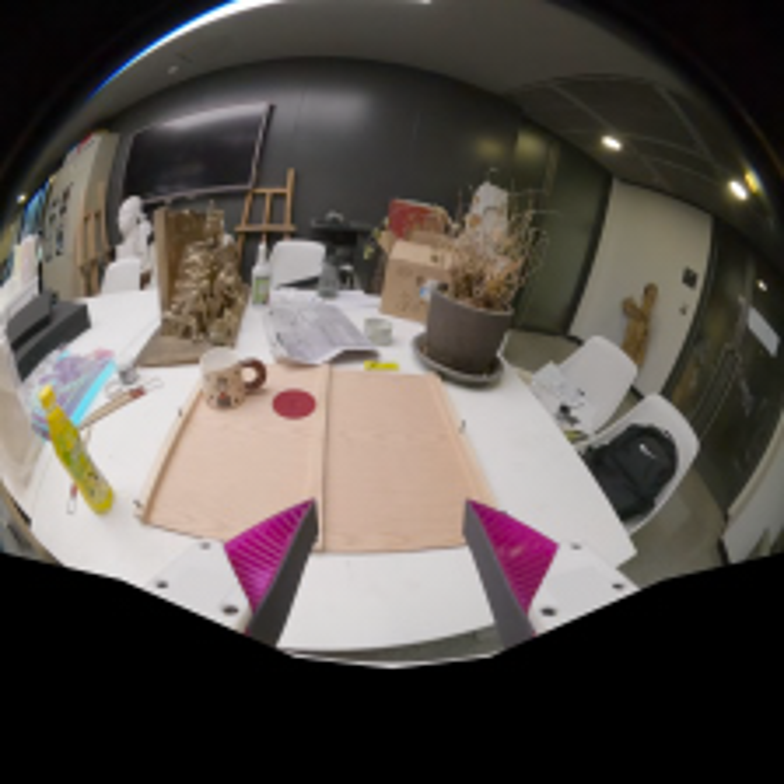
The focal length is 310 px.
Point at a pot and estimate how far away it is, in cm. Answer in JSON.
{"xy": [467, 330], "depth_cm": 72.5}
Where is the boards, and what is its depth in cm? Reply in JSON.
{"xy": [344, 456], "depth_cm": 51.6}
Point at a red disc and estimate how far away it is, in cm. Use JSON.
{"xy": [295, 404], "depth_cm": 60.0}
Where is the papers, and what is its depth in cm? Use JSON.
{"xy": [330, 334], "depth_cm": 86.0}
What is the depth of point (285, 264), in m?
1.791
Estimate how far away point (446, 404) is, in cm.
67.2
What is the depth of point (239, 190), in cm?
189.0
